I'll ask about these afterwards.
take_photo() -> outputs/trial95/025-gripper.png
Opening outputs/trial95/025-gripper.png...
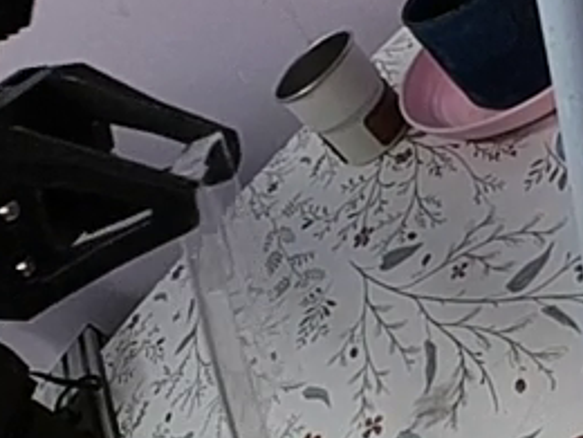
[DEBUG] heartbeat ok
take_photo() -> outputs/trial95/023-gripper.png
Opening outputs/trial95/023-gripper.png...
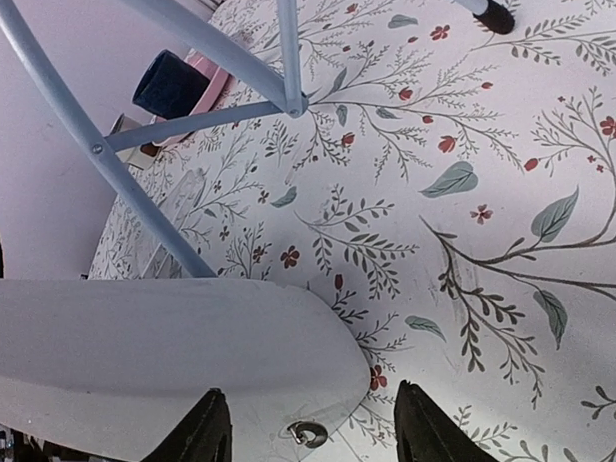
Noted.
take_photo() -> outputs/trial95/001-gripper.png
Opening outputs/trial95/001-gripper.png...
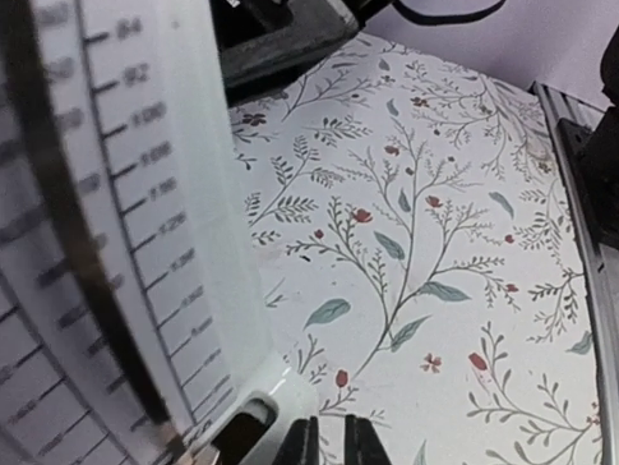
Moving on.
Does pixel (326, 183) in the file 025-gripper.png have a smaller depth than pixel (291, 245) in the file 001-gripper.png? Nope.
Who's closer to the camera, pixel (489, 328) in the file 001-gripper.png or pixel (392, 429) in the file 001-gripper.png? Pixel (392, 429) in the file 001-gripper.png.
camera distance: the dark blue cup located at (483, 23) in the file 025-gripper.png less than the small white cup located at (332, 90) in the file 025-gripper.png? Yep.
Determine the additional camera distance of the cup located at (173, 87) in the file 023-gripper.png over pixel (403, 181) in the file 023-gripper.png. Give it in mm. 202 millimetres.
